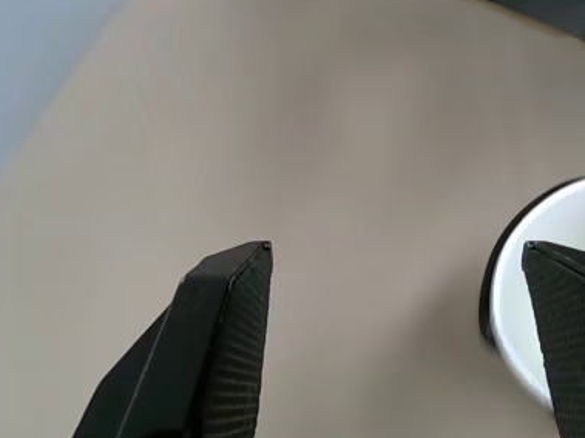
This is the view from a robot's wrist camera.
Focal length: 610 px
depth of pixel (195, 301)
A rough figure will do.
~8 cm.

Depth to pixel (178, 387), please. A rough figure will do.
~6 cm.

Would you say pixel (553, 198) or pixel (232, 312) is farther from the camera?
Pixel (553, 198).

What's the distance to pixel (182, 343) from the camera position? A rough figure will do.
~7 cm.

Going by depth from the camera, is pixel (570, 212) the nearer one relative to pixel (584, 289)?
No.

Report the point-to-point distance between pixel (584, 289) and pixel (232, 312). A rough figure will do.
~5 cm.

